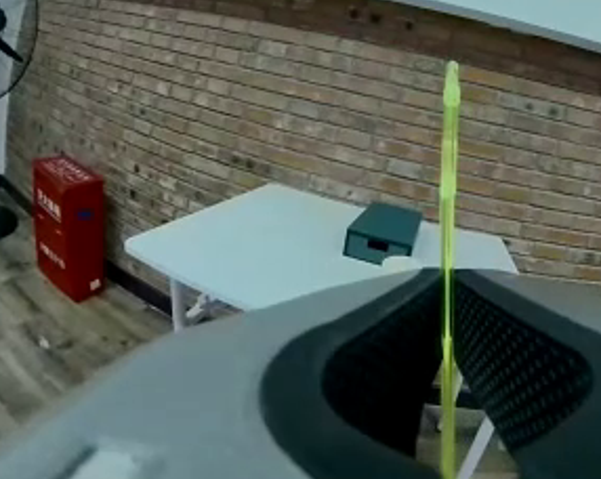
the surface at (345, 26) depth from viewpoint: 87.0 cm
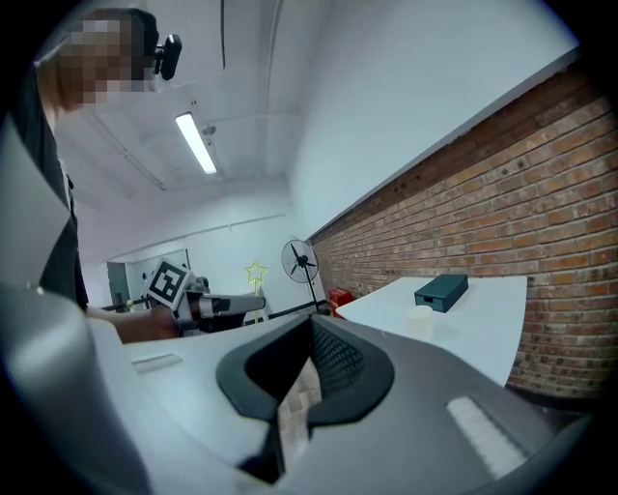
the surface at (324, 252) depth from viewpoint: 241.7 cm
